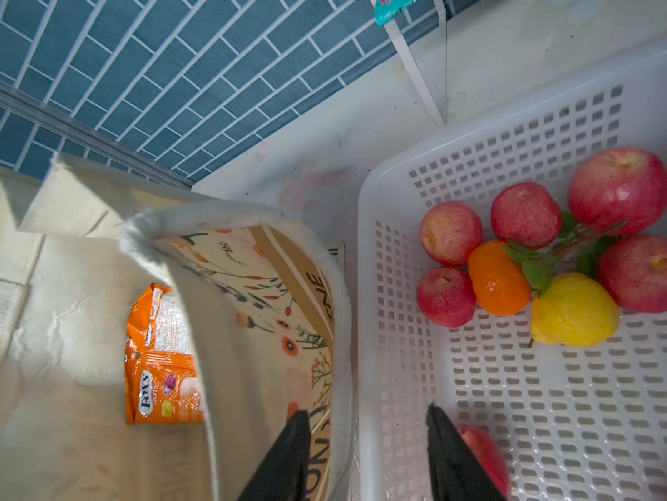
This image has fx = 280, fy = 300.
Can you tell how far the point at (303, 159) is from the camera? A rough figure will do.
55 cm
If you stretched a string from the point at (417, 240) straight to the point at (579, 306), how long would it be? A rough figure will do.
16 cm
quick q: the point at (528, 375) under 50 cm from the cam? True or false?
true
